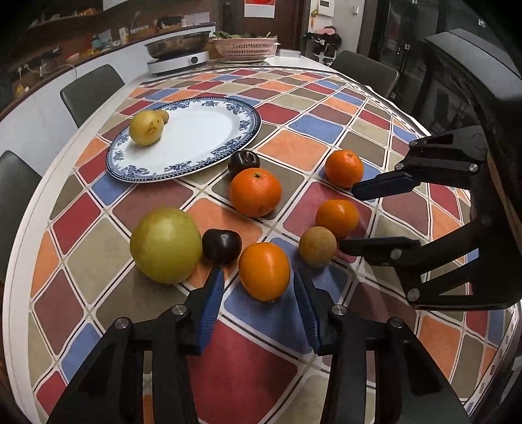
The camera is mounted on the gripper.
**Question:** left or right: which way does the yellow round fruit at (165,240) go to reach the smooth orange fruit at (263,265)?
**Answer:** right

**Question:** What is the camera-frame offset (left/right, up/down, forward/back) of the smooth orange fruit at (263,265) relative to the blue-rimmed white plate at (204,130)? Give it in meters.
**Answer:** right 0.08 m; down 0.15 m; back 0.13 m

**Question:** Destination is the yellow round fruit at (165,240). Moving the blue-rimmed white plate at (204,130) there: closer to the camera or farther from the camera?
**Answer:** closer

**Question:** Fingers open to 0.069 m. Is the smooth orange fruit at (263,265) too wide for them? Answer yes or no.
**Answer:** no

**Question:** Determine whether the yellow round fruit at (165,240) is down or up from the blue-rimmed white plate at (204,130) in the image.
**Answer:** down

